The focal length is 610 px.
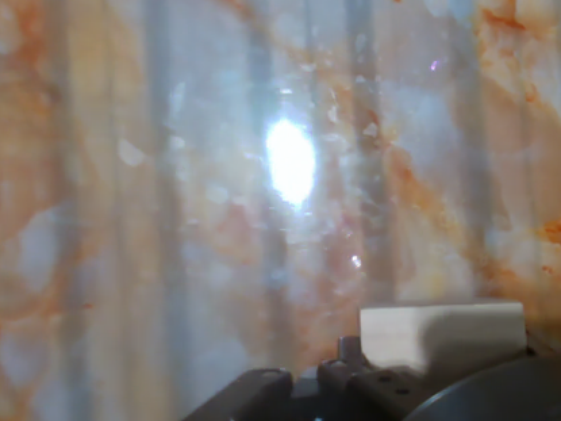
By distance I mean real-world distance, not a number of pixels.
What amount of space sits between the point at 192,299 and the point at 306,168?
76 millimetres

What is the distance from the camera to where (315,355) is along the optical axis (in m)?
0.264

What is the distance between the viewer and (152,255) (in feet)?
0.901

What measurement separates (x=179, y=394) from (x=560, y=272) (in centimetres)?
17.2

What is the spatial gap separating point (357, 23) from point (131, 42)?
10.1 cm

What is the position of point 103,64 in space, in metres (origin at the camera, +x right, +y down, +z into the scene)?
(-0.078, -0.065, 0.280)

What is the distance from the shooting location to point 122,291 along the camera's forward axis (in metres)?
0.276

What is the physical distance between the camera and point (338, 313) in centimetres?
26.3

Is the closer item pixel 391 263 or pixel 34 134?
pixel 391 263

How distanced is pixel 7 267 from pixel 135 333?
0.211ft

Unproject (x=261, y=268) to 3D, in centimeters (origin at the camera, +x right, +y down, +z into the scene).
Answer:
(-0.8, 2.5, 26.8)

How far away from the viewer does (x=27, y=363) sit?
0.280 metres

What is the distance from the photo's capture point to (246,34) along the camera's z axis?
0.895 feet

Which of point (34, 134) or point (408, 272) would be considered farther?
point (34, 134)

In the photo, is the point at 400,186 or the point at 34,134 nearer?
the point at 400,186

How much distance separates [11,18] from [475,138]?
213 mm

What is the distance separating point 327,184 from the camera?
26.6 centimetres

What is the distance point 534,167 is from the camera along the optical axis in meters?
0.254

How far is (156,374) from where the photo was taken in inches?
10.74

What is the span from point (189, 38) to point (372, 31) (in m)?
0.081

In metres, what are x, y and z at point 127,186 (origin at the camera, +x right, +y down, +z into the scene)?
(-0.067, -0.011, 0.277)
